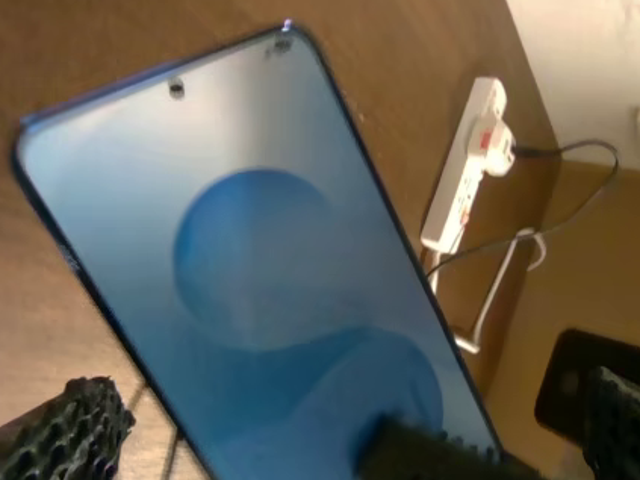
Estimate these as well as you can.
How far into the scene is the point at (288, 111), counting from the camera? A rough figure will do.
It's 12 centimetres away.
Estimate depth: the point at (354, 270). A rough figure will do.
Depth: 13 centimetres.
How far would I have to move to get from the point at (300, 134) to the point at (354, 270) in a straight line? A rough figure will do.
Around 4 centimetres.
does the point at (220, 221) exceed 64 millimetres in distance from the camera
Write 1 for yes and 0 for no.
1
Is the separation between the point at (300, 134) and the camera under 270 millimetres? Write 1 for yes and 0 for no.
1
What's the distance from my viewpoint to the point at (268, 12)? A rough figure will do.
Roughly 31 centimetres from the viewpoint.
